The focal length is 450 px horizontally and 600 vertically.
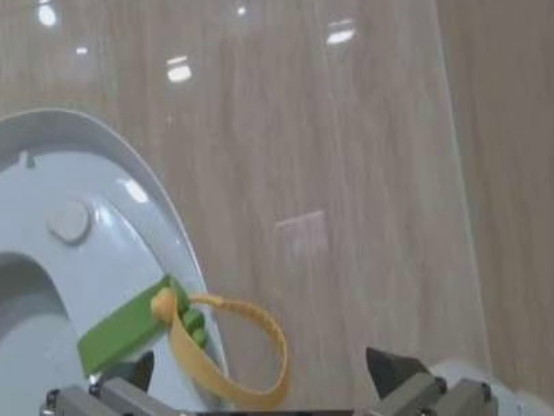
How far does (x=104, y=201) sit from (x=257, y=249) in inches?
11.13

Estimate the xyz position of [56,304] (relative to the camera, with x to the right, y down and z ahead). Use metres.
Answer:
(-0.185, 0.061, 0.353)

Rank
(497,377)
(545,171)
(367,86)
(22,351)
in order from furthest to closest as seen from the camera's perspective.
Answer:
(367,86)
(497,377)
(545,171)
(22,351)

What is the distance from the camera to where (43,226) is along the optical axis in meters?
0.34

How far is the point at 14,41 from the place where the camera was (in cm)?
64.7

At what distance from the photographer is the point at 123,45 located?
0.64 meters

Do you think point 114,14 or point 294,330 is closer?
point 294,330

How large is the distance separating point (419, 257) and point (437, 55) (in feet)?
0.69

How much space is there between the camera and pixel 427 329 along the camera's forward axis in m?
0.57

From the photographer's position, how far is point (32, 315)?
352mm

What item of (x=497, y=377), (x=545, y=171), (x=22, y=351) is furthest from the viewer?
(x=497, y=377)

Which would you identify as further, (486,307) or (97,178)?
(486,307)

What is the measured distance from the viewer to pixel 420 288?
57.8 centimetres

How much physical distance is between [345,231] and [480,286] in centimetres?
17.8

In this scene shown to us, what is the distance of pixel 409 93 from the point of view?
24.23 inches

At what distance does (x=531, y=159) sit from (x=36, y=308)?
1.658 feet

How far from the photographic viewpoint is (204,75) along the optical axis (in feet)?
2.07

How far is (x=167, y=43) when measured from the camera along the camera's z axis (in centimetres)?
64.0

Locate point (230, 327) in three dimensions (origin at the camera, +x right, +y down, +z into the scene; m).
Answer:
(-0.065, 0.123, 0.597)

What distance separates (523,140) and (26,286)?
0.51 m

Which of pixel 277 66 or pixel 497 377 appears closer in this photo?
pixel 497 377

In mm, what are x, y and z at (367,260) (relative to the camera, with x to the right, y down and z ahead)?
(117, 52, 587)

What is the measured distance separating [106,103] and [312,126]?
303 millimetres
